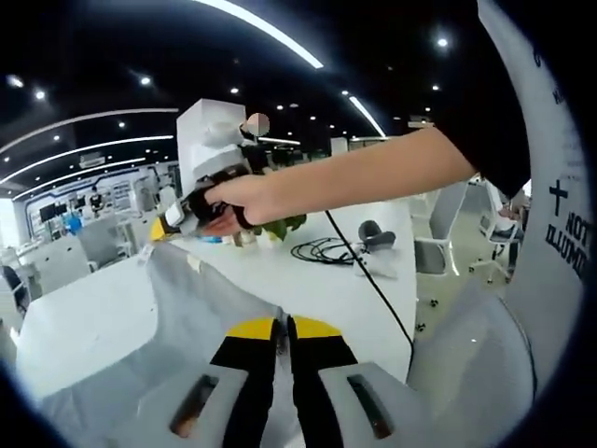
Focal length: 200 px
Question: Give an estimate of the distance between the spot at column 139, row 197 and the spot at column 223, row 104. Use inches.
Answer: 89.4 inches

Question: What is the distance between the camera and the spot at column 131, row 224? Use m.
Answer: 1.949 metres

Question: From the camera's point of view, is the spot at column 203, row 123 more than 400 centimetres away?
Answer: Nope

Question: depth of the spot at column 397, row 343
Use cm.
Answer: 28.9 centimetres

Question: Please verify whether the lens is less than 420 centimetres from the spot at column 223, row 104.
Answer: Yep

